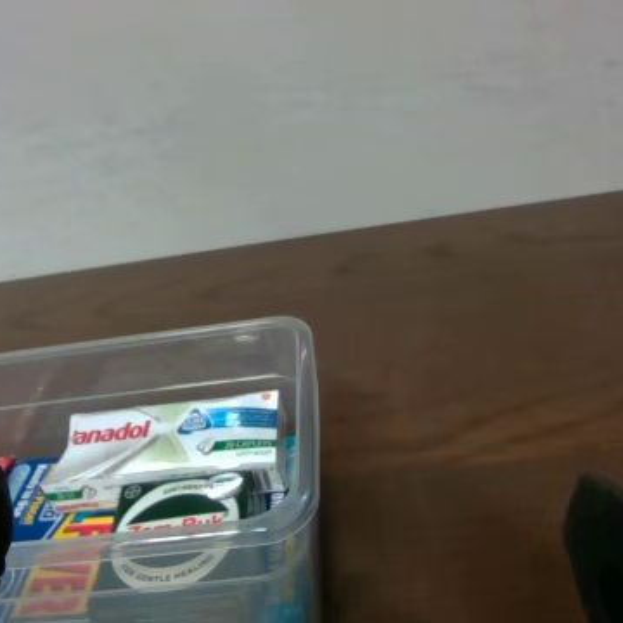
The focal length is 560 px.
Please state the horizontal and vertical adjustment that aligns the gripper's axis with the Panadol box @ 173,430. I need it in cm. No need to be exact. Go 6cm to the left and 10cm down.
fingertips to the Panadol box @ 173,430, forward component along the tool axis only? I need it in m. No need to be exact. Around 0.16m to go.
